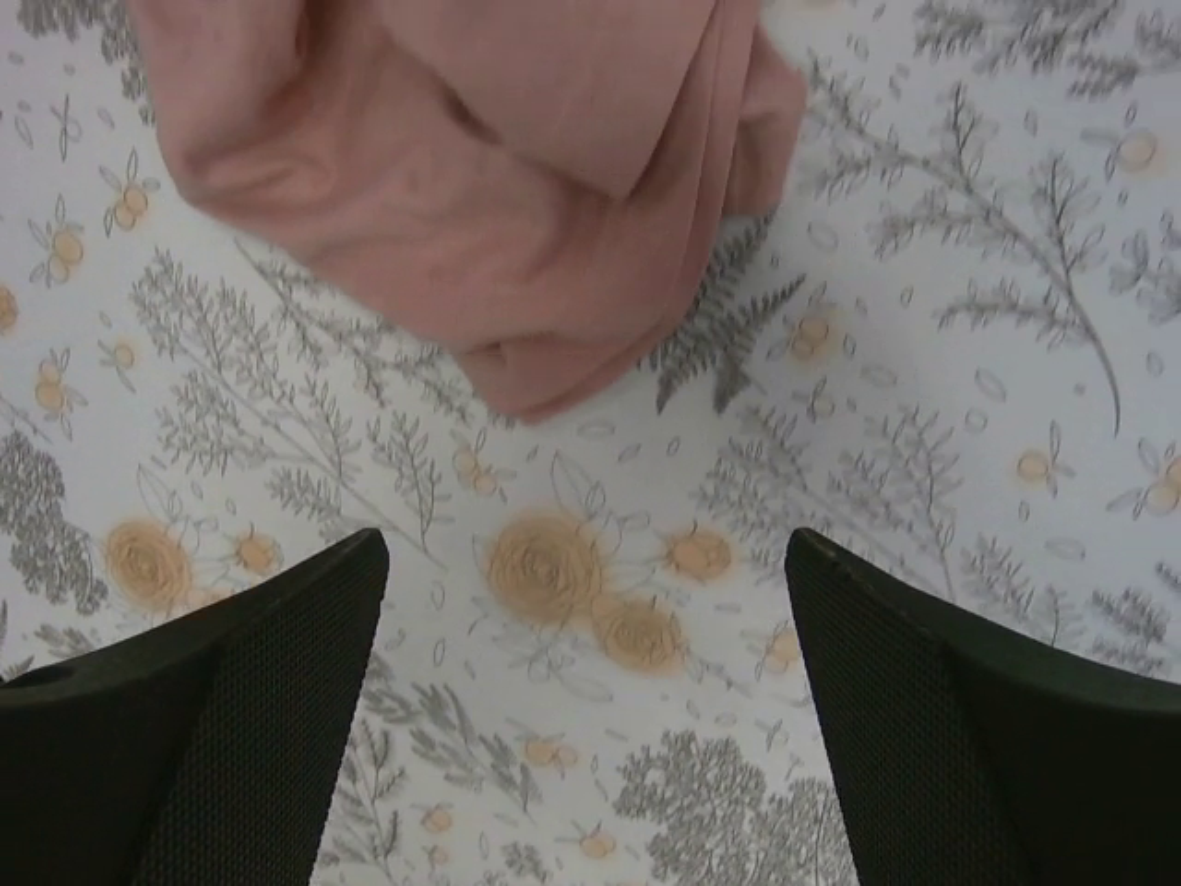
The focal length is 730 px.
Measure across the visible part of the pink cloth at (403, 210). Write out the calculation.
Actual span ≈ 17.1 cm
Endpoints: (205, 210), (764, 210)
Span in the image = 764 − 205 = 559 px
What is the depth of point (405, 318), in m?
0.216
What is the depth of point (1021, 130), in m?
0.196
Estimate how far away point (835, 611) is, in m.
0.120
